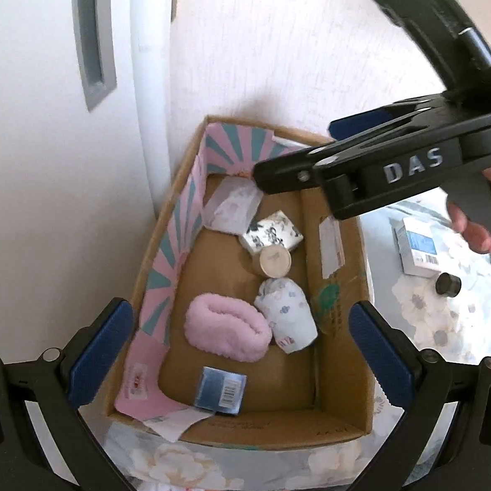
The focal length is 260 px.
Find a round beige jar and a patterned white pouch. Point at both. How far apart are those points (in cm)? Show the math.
Round beige jar: pixel (275, 261), depth ~ 26.8 cm
Patterned white pouch: pixel (290, 313), depth ~ 21.8 cm
Offset across the image ~ 4.3 cm
Depth offset = 26.8 - 21.8 = 5.0 cm
Distance = sqrt(offset across the image**2 + depth offset**2) = sqrt(4.3**2 + 5.0**2) = 6.6 cm
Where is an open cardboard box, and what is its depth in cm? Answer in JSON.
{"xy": [342, 423], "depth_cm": 15.6}
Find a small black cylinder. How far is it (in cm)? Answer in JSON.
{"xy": [448, 284], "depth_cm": 31.3}
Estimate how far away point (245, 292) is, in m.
0.297
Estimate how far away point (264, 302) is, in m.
0.230
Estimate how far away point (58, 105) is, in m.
0.132
